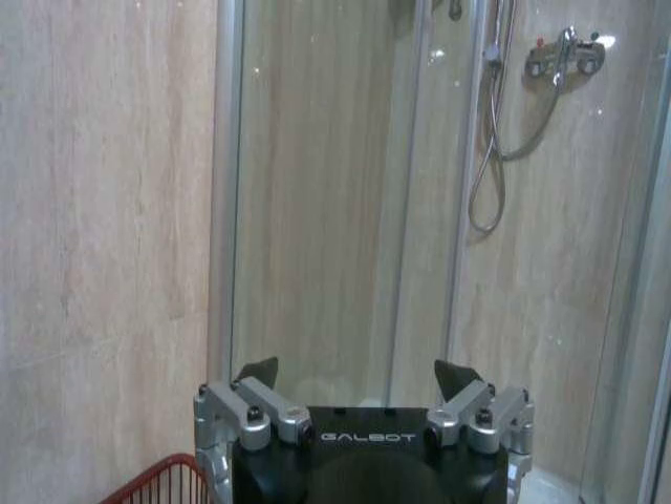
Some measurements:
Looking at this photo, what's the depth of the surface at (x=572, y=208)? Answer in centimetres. About 80.3 centimetres from the camera.
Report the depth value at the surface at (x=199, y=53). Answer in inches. The camera is 18.2 inches from the surface at (x=199, y=53).
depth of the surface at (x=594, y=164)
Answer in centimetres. 78.7 centimetres, roughly.
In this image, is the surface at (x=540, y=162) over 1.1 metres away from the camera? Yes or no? No
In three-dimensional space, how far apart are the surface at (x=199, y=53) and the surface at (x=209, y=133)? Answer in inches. Looks like 3.1 inches.
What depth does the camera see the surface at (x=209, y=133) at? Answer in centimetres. It's roughly 48.7 centimetres from the lens.
